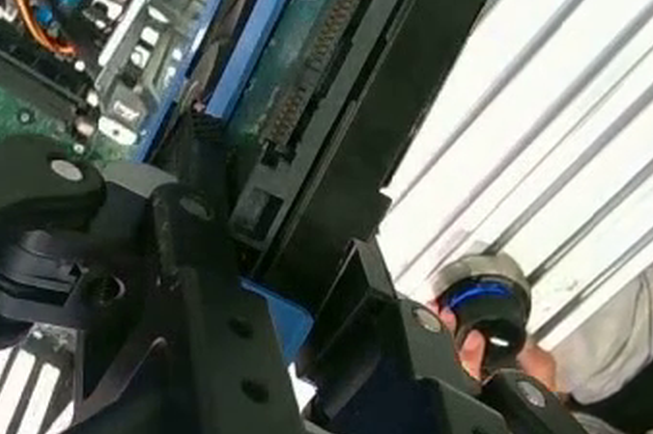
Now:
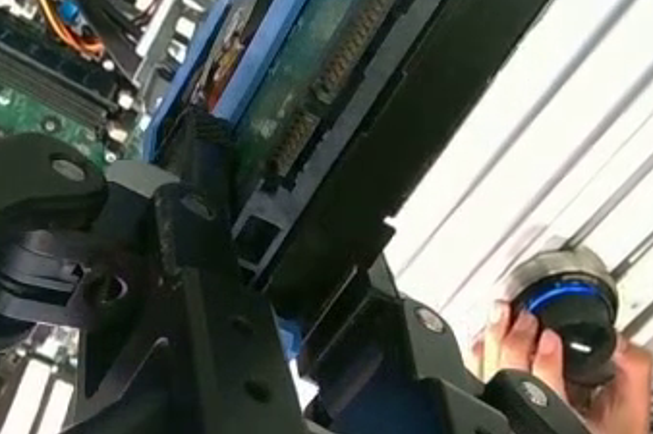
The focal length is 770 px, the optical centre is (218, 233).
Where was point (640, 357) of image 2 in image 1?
[545, 359]
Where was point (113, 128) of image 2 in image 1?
[81, 122]
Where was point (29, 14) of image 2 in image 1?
[10, 17]
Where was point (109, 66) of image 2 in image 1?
[80, 67]
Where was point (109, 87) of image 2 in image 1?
[78, 86]
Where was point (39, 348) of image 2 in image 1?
hidden
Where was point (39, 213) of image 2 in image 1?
on the gripper
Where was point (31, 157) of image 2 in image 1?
on the gripper
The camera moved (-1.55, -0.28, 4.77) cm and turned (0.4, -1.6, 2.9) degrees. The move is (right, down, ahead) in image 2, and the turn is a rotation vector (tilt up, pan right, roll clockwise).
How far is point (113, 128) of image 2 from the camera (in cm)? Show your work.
Match in image 1: (81, 122)
Lens distortion: small
With the camera's turn undone = (81, 122) rotated by (-0.4, 1.6, -2.9) degrees = (98, 134)
Shift in x = 98 - 113 = -15 px
Pixels from centre = 98 - 218 = -120 px
Depth = (focal length * move right - pixels from centre * move ahead) / shift = (770 * (-1.55) - (-120) * 4.77) / (-15) = (-1193.5 - (-572.4)) / (-15) = -621.1 / (-15) = 41.4 cm
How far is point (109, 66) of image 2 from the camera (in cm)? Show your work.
Match in image 1: (80, 67)
Lens distortion: small
With the camera's turn undone = (80, 67) rotated by (-0.4, 1.6, -2.9) degrees = (94, 80)
Shift in x = 94 - 109 = -15 px
Pixels from centre = 94 - 218 = -124 px
Depth = (focal length * move right - pixels from centre * move ahead) / shift = (770 * (-1.55) - (-124) * 4.77) / (-15) = (-1193.5 - (-591.48)) / (-15) = -602.02 / (-15) = 40.1 cm
